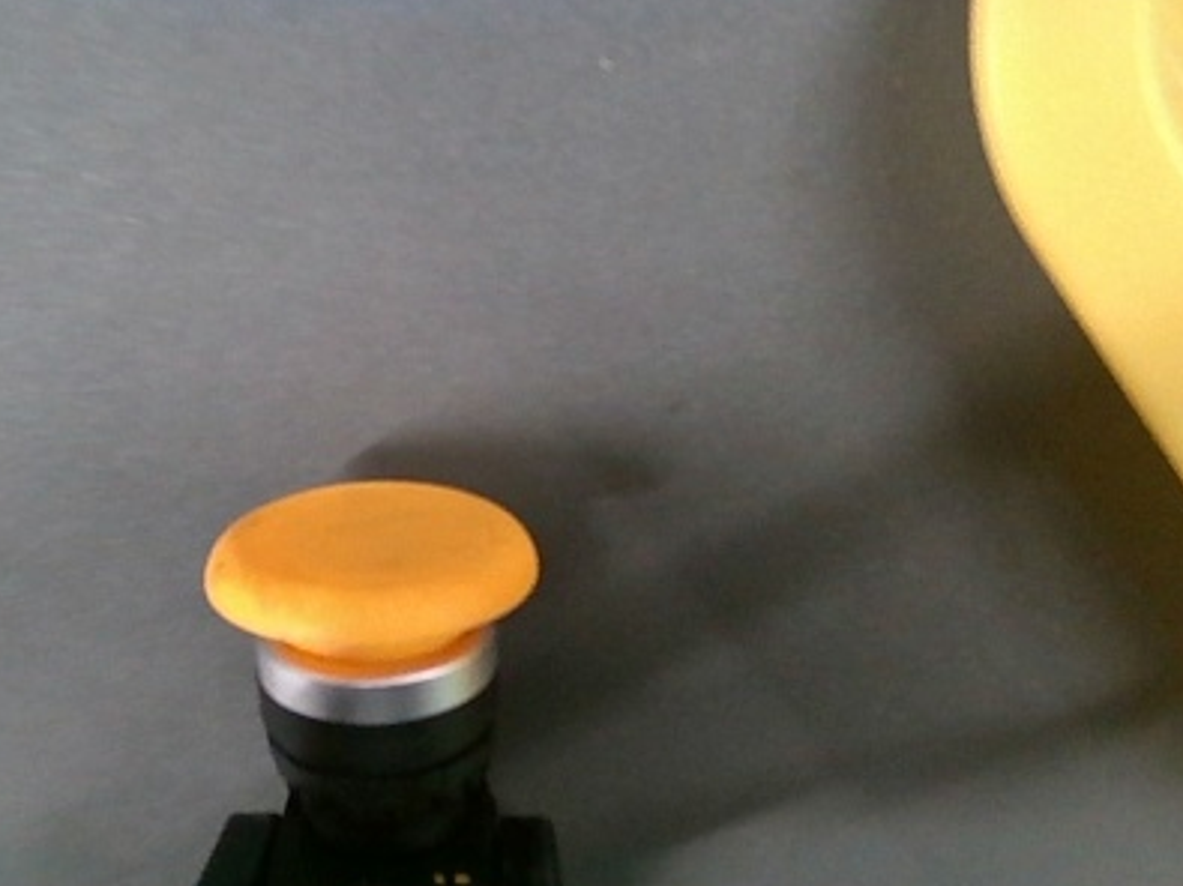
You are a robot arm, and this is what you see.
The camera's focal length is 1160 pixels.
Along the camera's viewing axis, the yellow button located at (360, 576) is 5.1 inches out.
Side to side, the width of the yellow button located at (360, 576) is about 1.5 inches.
